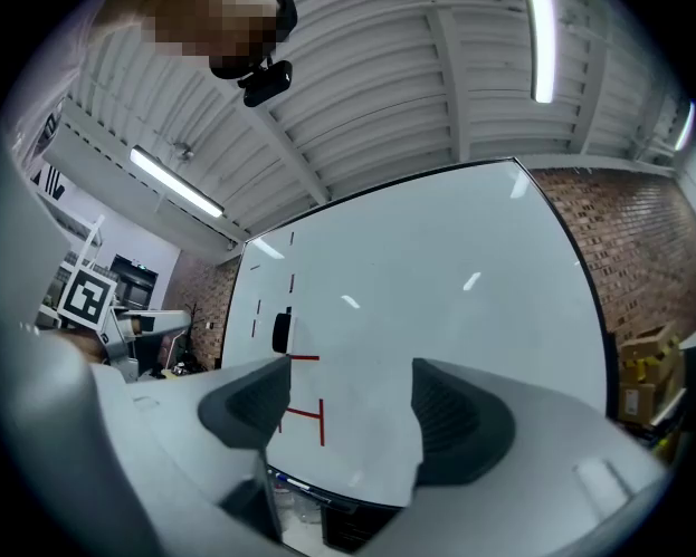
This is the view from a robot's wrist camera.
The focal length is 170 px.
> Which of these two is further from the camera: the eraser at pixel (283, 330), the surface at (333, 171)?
surface at (333, 171)
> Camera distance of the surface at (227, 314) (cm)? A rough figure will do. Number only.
65
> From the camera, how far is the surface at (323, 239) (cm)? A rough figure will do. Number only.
55
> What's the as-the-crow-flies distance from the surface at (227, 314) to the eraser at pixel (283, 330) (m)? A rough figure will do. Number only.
0.41
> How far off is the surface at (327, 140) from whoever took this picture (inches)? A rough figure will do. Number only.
52
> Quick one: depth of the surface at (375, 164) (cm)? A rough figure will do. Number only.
157
